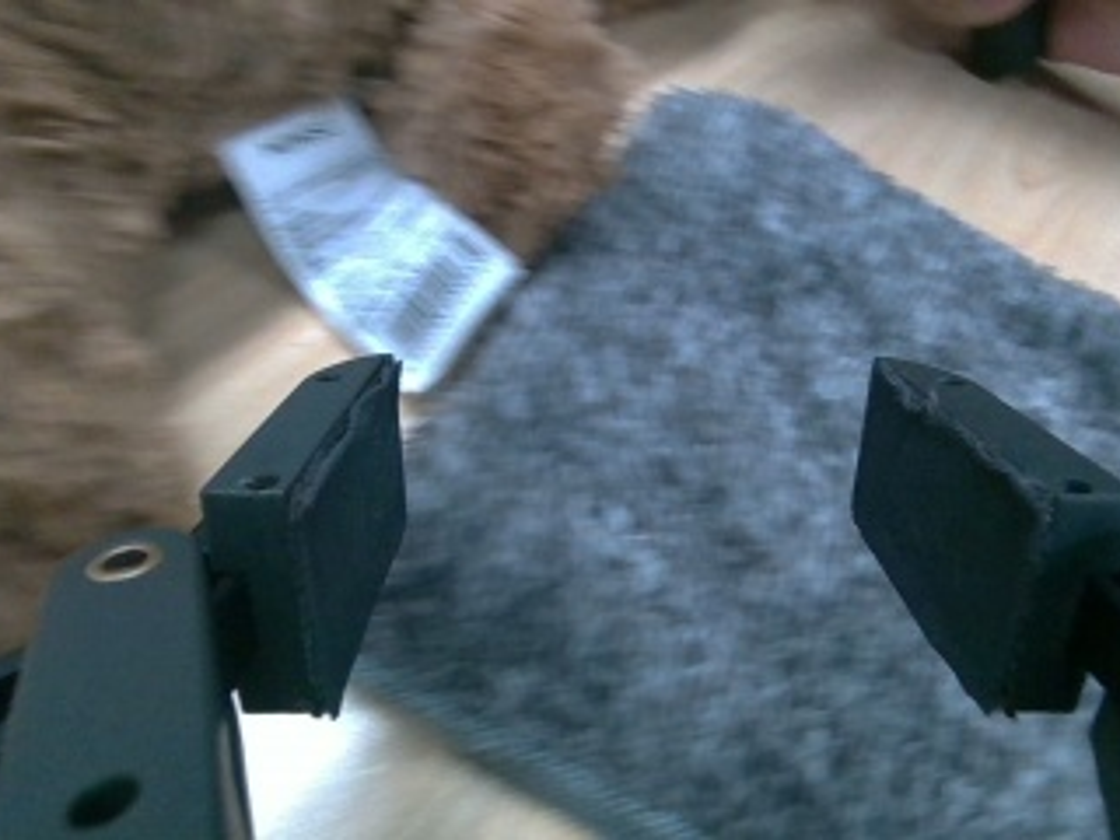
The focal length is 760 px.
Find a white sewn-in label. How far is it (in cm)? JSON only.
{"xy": [397, 267], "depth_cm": 17.2}
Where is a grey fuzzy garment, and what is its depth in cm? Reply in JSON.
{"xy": [642, 628], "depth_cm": 14.3}
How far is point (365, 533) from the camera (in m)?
0.087
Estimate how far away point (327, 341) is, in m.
0.167
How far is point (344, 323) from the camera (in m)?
0.169
